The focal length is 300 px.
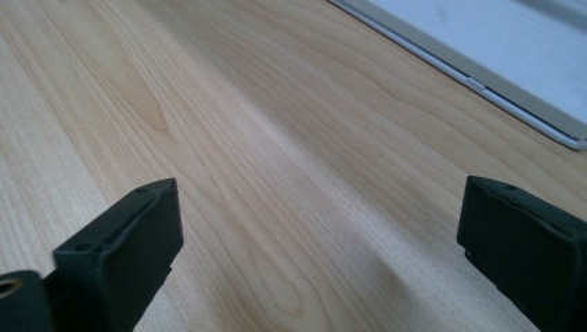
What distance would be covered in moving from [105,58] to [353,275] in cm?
17.9

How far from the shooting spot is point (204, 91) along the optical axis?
163 millimetres

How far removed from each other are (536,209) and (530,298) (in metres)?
0.020

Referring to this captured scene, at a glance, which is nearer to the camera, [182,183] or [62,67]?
[182,183]

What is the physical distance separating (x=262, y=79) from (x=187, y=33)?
0.062 meters

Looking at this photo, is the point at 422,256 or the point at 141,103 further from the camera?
the point at 141,103

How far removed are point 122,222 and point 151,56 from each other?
14.3 cm

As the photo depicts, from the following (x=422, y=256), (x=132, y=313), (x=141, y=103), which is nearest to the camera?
(x=132, y=313)

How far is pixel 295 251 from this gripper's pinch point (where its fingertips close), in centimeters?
3.0

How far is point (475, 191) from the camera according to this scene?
80 mm

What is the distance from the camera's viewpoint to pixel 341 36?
0.615 feet

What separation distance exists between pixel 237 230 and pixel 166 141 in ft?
0.191

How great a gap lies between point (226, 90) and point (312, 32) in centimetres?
7.0

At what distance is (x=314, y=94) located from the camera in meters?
0.163

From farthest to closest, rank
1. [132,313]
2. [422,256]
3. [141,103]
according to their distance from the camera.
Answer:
[141,103]
[422,256]
[132,313]

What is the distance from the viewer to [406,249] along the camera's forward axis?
0.123 metres

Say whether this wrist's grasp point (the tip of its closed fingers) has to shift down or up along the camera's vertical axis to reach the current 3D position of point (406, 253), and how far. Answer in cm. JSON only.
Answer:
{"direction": "down", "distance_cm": 2.9}

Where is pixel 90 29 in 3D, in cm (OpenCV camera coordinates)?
(-12.7, -8.5, 18.7)

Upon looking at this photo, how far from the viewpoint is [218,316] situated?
4.28 inches

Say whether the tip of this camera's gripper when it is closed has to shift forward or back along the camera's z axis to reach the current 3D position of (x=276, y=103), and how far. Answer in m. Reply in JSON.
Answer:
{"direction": "forward", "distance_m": 0.047}

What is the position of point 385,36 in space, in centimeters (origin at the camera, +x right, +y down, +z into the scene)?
(5.8, -8.1, 18.8)

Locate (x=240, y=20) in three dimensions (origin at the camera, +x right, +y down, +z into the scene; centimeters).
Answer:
(-3.4, -9.4, 19.4)

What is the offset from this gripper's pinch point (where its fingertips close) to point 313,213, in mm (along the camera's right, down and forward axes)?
(0, 14, 17)

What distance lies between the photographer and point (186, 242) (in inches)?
4.79

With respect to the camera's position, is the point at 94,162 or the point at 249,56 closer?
the point at 94,162

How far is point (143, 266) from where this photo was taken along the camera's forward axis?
0.227 ft

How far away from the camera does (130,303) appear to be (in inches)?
2.54
